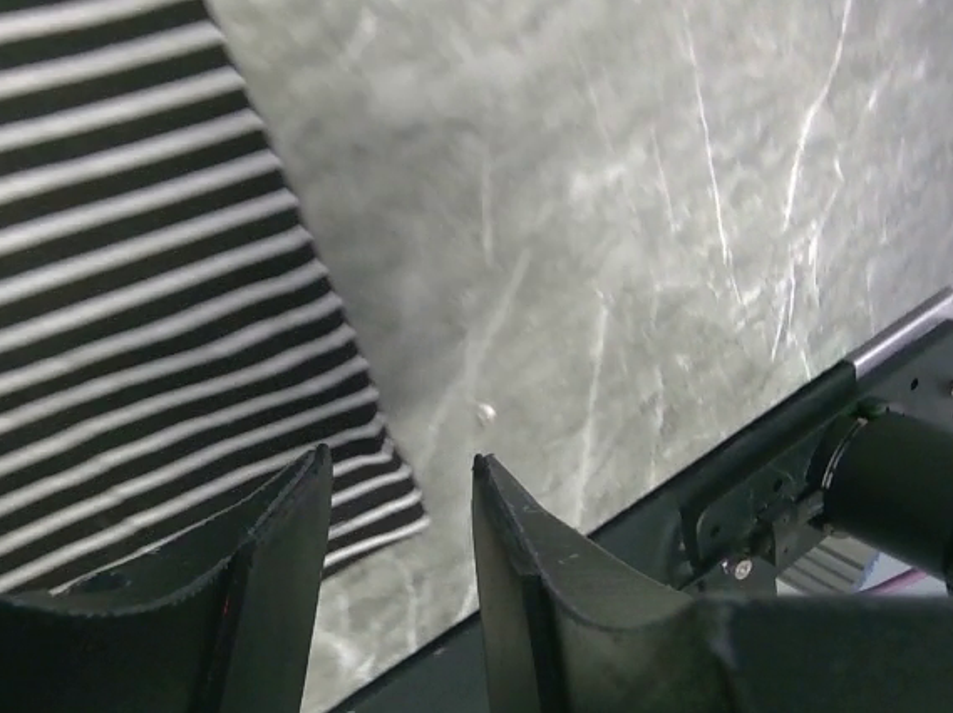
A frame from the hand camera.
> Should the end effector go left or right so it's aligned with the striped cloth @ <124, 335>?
left
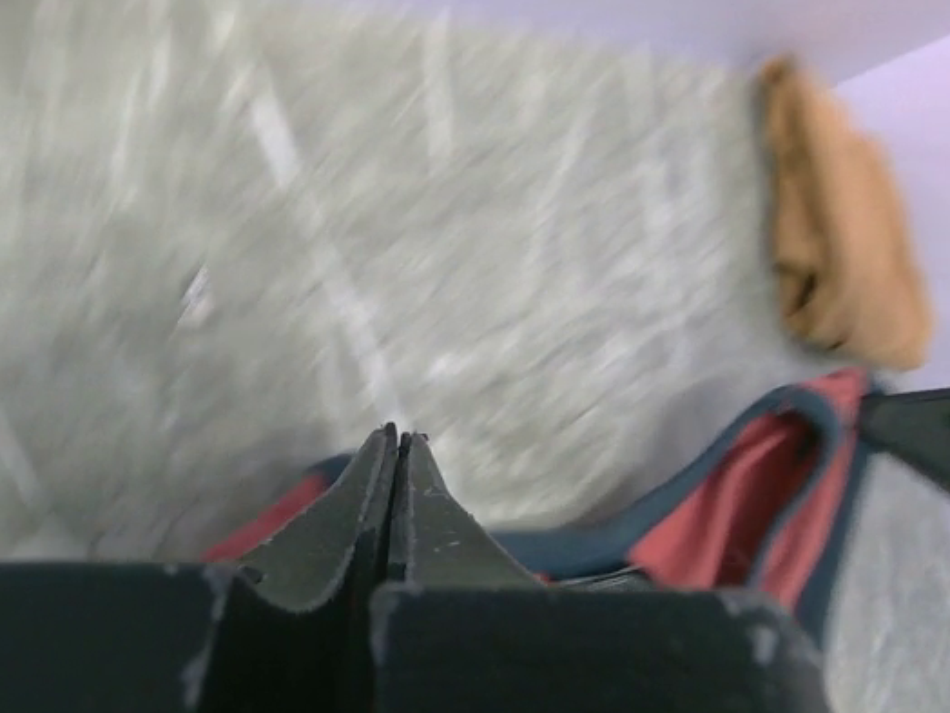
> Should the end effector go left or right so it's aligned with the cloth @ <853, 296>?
right
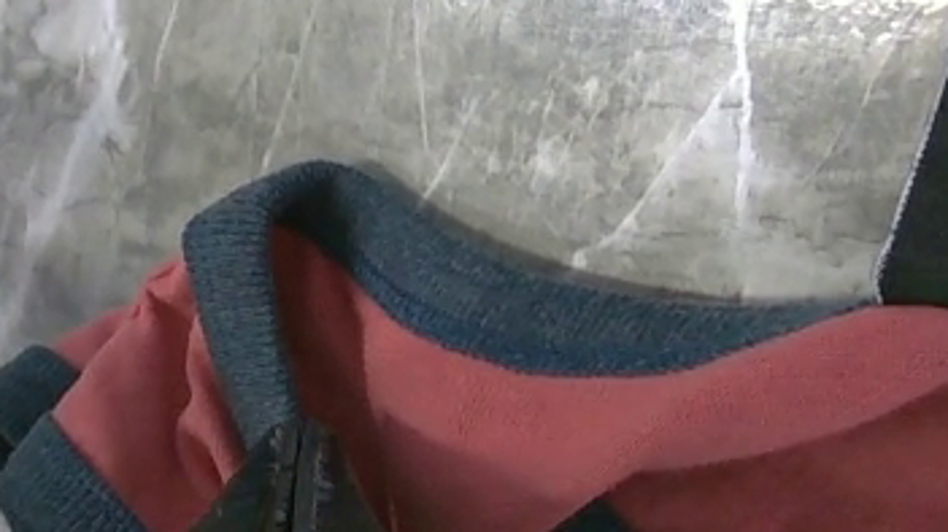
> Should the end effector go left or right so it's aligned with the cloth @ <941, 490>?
right
